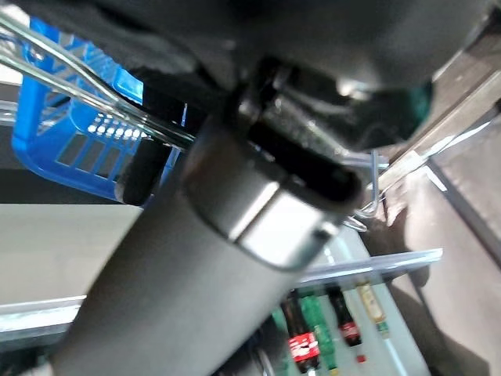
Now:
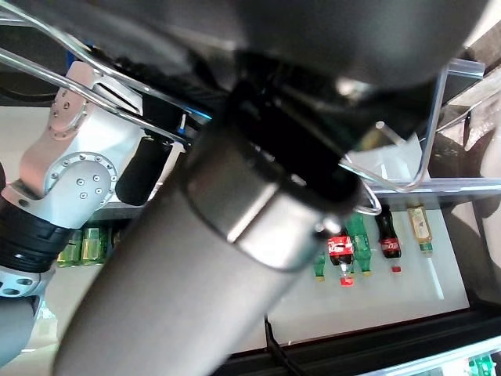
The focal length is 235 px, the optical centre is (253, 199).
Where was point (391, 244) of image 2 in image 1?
[351, 329]
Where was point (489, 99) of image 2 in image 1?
[396, 183]
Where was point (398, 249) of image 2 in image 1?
[357, 334]
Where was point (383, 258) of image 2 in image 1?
[346, 348]
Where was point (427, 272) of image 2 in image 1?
[390, 356]
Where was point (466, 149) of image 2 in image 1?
[388, 224]
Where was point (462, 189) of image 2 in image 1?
[397, 264]
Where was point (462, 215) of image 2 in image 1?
[402, 286]
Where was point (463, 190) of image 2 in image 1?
[398, 266]
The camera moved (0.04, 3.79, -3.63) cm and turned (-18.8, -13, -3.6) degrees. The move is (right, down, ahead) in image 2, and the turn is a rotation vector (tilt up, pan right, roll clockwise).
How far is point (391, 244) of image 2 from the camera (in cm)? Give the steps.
In image 1: (351, 329)
Lens distortion: small
With the camera's turn undone = (351, 329) rotated by (18.8, 13, 3.6) degrees = (397, 257)
Parallax in y = 257 - 244 = 13 px
Pixels from centre = 257 - 199 = 58 px
Depth = (focal length * move down - pixels from centre * move ahead) / parallax = (235 * 3.79 - 58 * (-3.63)) / 13 = (890.65 - (-210.54)) / 13 = 1101.19 / 13 = 84.7 cm
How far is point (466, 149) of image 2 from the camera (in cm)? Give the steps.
In image 1: (388, 224)
Lens distortion: small
With the camera's turn undone = (388, 224) rotated by (18.8, 13, 3.6) degrees = (474, 155)
Parallax in x = 474 - 466 = 8 px, too small to triangulate
Depth by eye: about 103.6 cm
